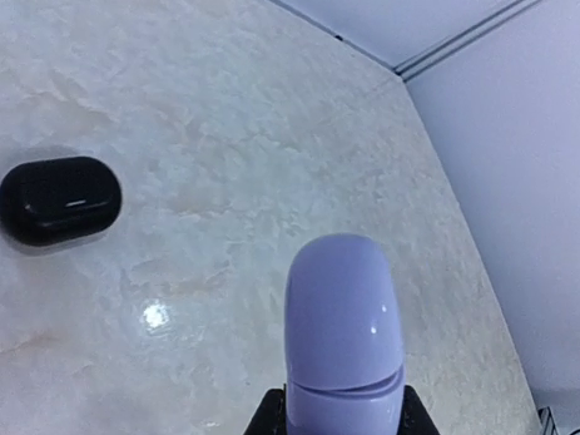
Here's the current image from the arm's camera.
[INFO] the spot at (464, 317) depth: 55 cm
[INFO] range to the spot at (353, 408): 7 cm
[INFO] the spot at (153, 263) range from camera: 24 cm
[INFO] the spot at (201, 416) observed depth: 22 cm
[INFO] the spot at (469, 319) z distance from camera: 56 cm
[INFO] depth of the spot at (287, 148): 39 cm
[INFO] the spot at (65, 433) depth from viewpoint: 16 cm
